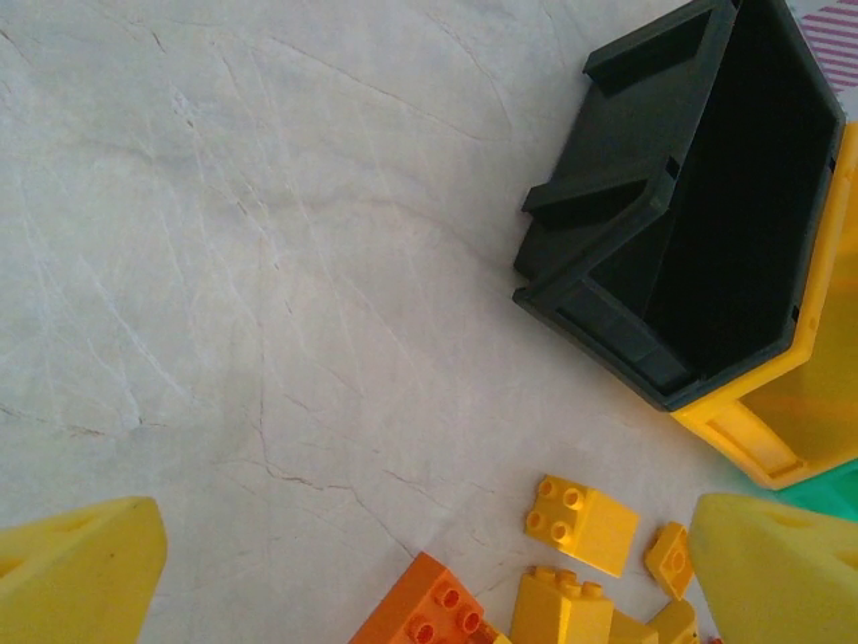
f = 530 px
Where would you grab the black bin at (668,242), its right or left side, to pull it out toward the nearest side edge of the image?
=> Right
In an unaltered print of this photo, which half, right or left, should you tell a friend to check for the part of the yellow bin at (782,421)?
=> Right
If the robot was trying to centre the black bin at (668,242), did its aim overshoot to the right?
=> No
